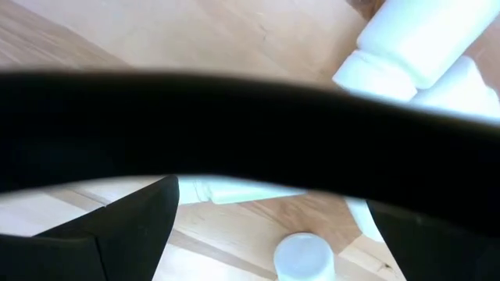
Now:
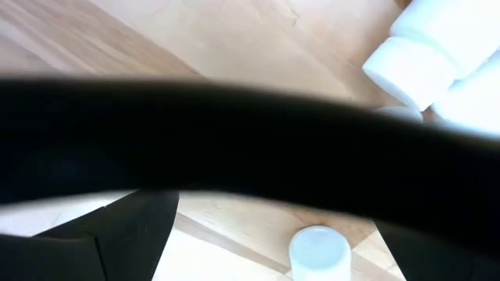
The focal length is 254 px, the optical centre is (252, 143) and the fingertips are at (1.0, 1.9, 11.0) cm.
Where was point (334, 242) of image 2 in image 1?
[318, 248]
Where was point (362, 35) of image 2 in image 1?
[331, 47]
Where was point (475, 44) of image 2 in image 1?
[433, 57]
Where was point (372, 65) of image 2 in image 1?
[341, 76]
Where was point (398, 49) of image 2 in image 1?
[362, 62]
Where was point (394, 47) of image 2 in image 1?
[358, 60]
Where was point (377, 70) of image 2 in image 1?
[346, 82]
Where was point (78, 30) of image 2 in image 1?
[51, 52]
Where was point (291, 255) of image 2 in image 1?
[276, 264]
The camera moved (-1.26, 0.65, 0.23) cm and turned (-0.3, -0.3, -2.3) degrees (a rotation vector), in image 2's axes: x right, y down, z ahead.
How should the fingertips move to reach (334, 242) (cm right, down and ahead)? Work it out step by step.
In image 1: (318, 248)
Lens distortion: small
Without the rotation = (318, 248) rotated by (0.3, 0.3, 2.3) degrees = (315, 249)
Parallax in x = 315 - 334 = -19 px
Pixels from centre = 315 - 252 = 63 px
Depth = (focal length * move right - pixels from centre * move ahead) / parallax = (254 * (-1.26) - 63 * 0.23) / (-19) = (-320.04 - 14.49) / (-19) = -334.53 / (-19) = 17.6 cm
Right of the camera = (x - centre x) * depth / focal length = (334 - 252) * 17.6 / 254 = 5.7 cm
Down from the camera = (y - centre y) * depth / focal length = (242 - 143) * 17.6 / 254 = 6.9 cm
From the fingertips = (right, down, depth) - fingertips = (5.7, 6.9, 17.6) - (1.0, 1.9, 11.0) = (4.7, 5.0, 6.6) cm
If I closed now, would that point be between the fingertips? no
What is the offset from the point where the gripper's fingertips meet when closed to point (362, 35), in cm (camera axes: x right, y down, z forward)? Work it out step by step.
In image 1: (331, 47)
Lens distortion: small
Without the rotation = (331, 47) rotated by (0.3, 0.3, 2.3) degrees = (336, 49)
Parallax in x = 336 - 362 = -26 px
Pixels from centre = 336 - 252 = 84 px
Depth = (focal length * move right - pixels from centre * move ahead) / parallax = (254 * (-1.26) - 84 * 0.23) / (-26) = (-320.04 - 19.32) / (-26) = -339.36 / (-26) = 13.1 cm
Right of the camera = (x - centre x) * depth / focal length = (362 - 252) * 13.1 / 254 = 5.7 cm
Down from the camera = (y - centre y) * depth / focal length = (35 - 143) * 13.1 / 254 = -5.6 cm
From the fingertips = (right, down, depth) - fingertips = (5.7, -5.6, 13.1) - (1.0, 1.9, 11.0) = (4.7, -7.5, 2.1) cm
If I closed now, would that point be between the fingertips? no
